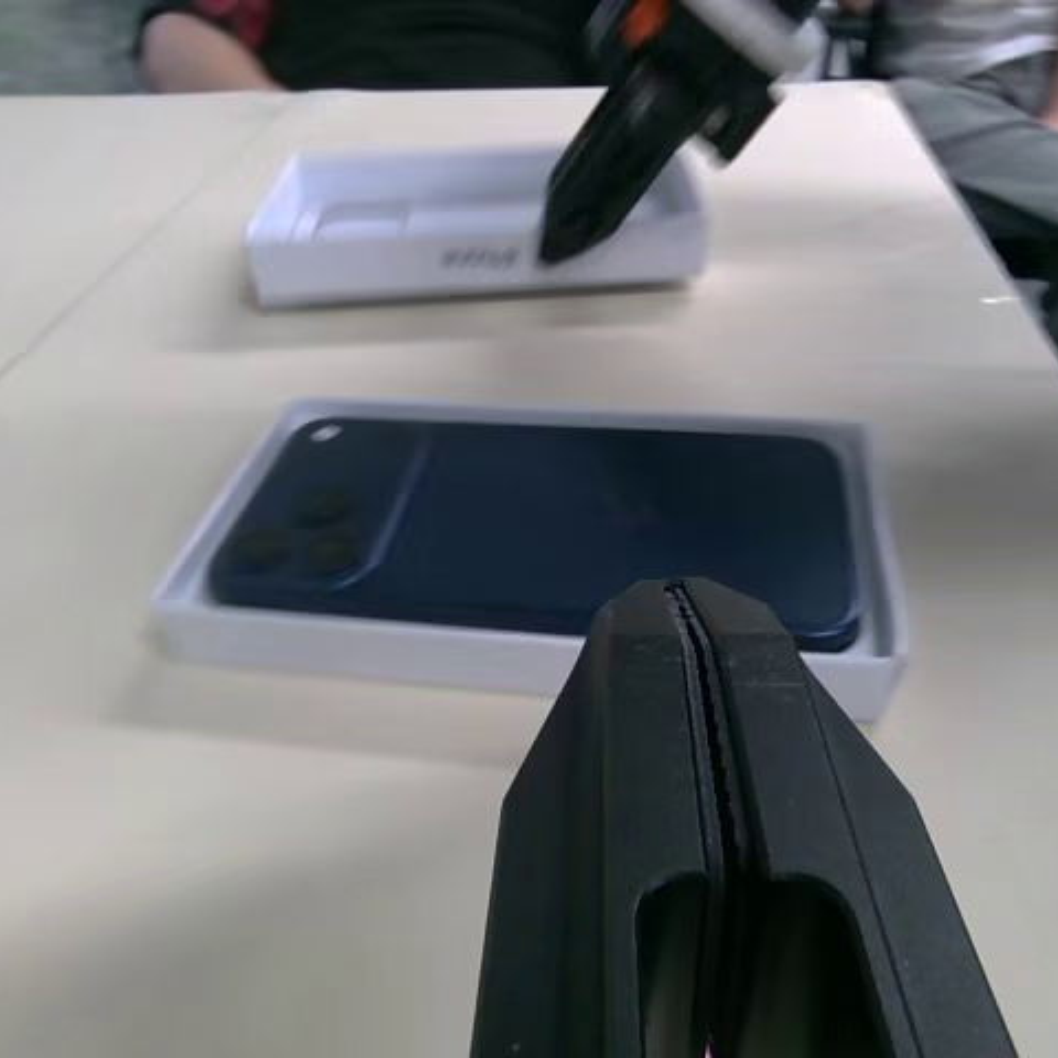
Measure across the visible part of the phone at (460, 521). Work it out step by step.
Physical span ≈ 14.9 cm
Opposite edges: (245, 508), (852, 547)
Apparent span = √((852 − 245)² + (547 − 508)²) = 608 px
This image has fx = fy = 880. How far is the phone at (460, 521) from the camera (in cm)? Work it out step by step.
Distance from the camera = focal length × physical span ÷ apparent span = 880 × 14.9 ÷ 608 = 21.6 cm
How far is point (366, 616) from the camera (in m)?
0.19
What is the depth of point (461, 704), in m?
0.19
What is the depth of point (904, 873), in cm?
6.0
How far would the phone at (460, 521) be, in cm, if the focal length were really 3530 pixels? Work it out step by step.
Distance from the camera = focal length × physical span ÷ apparent span = 3530 × 14.9 ÷ 608 = 86.5 cm
